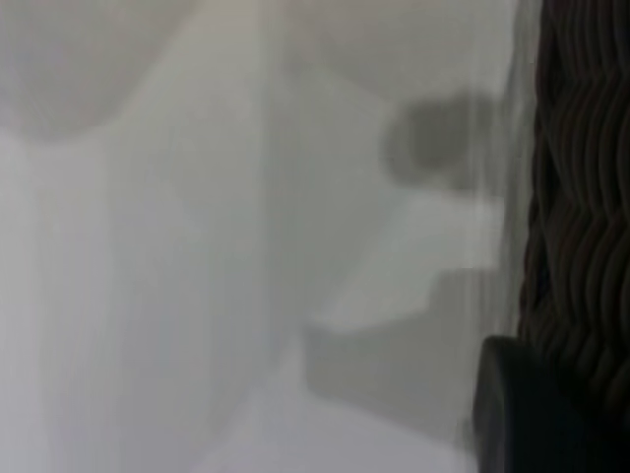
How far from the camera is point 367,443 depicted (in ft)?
0.75

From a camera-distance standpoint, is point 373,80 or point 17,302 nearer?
point 373,80

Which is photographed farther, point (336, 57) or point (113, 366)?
point (113, 366)

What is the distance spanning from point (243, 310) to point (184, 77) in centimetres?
9.3

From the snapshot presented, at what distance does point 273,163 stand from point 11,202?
0.11 meters

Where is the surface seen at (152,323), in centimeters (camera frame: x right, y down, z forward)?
(-6.9, 3.3, 24.8)

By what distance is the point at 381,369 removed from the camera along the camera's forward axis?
225mm

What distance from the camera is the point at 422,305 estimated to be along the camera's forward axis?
0.22 m

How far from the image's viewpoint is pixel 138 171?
240mm

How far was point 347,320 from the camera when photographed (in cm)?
22.7

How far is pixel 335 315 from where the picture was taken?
0.23 m

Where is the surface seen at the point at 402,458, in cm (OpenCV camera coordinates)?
(3.0, 8.0, 22.5)

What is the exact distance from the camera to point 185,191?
23.8cm

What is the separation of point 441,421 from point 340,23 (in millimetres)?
149

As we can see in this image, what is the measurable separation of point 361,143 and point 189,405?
12.7 cm

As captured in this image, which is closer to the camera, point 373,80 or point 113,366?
point 373,80

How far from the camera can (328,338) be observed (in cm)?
22.9

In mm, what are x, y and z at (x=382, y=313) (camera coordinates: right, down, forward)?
(22, 26, 223)

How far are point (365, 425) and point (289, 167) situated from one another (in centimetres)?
10.1

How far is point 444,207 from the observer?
21.4 cm

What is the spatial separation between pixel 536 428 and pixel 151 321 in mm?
187
